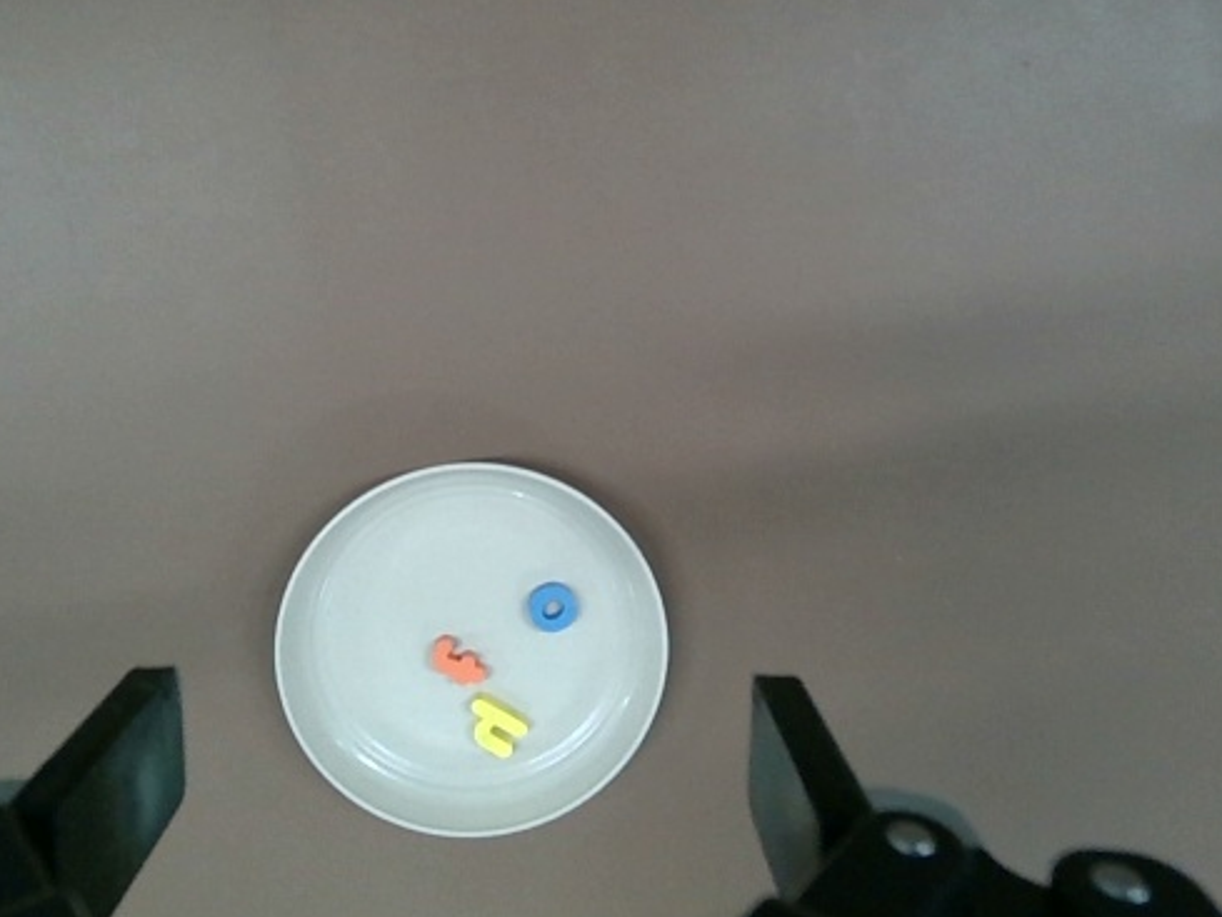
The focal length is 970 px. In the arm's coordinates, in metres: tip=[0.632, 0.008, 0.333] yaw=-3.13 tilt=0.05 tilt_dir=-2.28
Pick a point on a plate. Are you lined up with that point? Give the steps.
Plate: at (473, 615)
Spot straight below the gripper: (491, 407)
Gap right in the picture ~ -0.012 m
Gap up in the picture ~ -0.111 m
Picture right, in the arm's axes = (cos(yaw), sin(yaw)) = (cos(-3.13), sin(-3.13)) = (-1.000, -0.012)
Picture up, in the arm's axes = (-sin(yaw), cos(yaw)) = (0.012, -1.000)
Move = gap right * picture right + gap up * picture up = -0.012 * (-1.000, -0.012) + (-0.111) * (0.012, -1.000) = (0.011, 0.111) m
New position = tip + move = (0.632, 0.008) + (0.011, 0.111) = (0.643, 0.119) m
Length of the move = sqrt(0.011**2 + 0.111**2) = 0.112 m
Lined up (within 0.02 m)? 0.112 >= 0.02, so no
